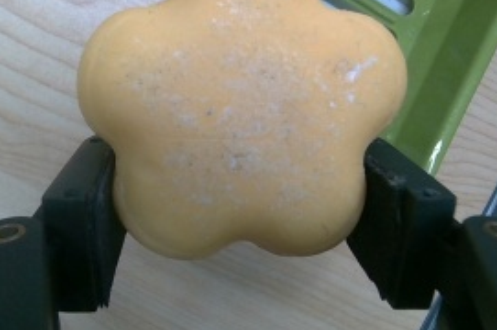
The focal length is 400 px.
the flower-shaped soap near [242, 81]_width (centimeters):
6
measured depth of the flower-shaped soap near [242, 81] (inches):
3
